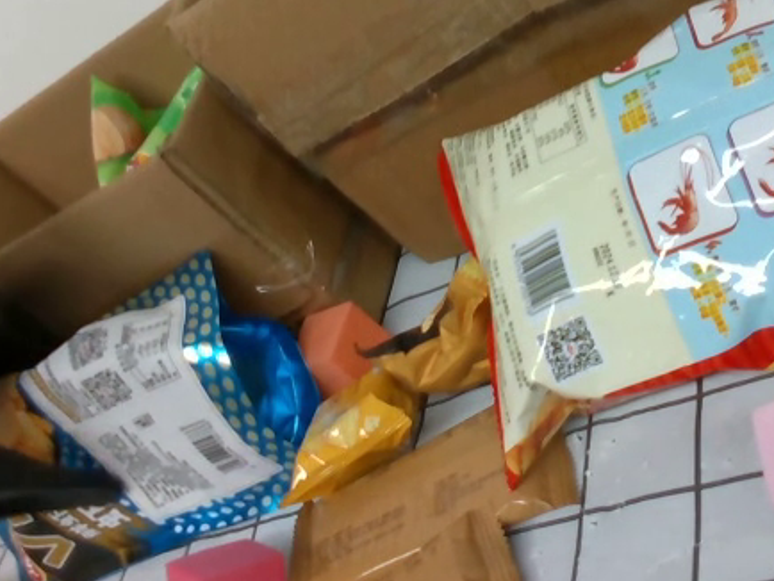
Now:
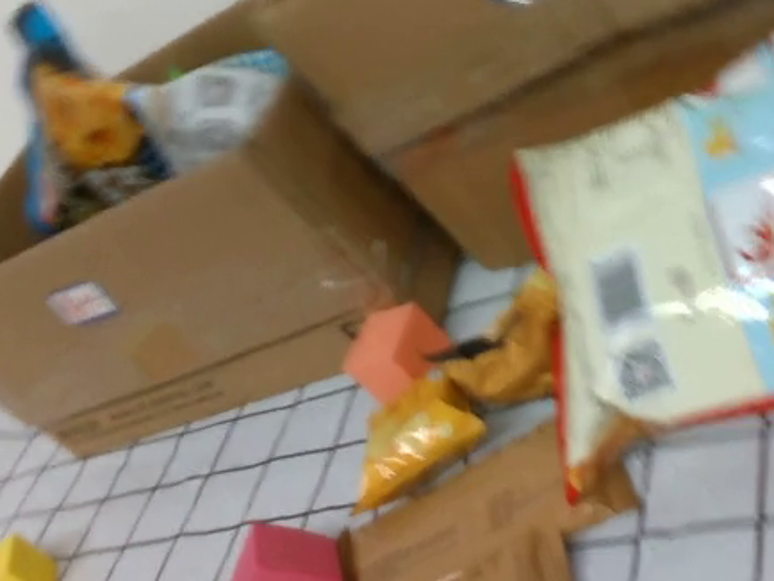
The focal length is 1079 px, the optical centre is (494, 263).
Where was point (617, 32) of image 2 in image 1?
[532, 14]
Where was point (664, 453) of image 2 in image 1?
[602, 428]
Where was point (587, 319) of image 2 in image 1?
[513, 303]
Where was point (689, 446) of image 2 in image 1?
[627, 422]
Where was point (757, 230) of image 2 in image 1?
[676, 201]
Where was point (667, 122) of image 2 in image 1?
[585, 100]
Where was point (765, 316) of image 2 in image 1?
[688, 285]
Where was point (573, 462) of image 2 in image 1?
[509, 445]
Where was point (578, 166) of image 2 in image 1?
[499, 151]
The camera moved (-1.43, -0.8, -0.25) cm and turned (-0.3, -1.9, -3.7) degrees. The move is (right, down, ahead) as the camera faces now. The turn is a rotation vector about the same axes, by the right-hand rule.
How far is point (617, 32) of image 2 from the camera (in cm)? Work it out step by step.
In image 1: (532, 14)
Lens distortion: small
Without the rotation = (532, 14) rotated by (0.3, 1.9, 3.7) degrees = (584, 12)
Parallax in x = 584 - 617 = -33 px
Pixels from centre = 584 - 494 = 90 px
Depth = (focal length * move right - pixels from centre * move ahead) / parallax = (1079 * (-1.43) - 90 * (-0.25)) / (-33) = (-1542.97 - (-22.5)) / (-33) = -1520.47 / (-33) = 46.1 cm
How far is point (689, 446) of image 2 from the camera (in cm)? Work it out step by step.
In image 1: (627, 422)
Lens distortion: small
Without the rotation = (627, 422) rotated by (0.3, 1.9, 3.7) degrees = (653, 426)
Parallax in x = 653 - 689 = -36 px
Pixels from centre = 653 - 494 = 159 px
Depth = (focal length * move right - pixels from centre * move ahead) / parallax = (1079 * (-1.43) - 159 * (-0.25)) / (-36) = (-1542.97 - (-39.75)) / (-36) = -1503.22 / (-36) = 41.8 cm
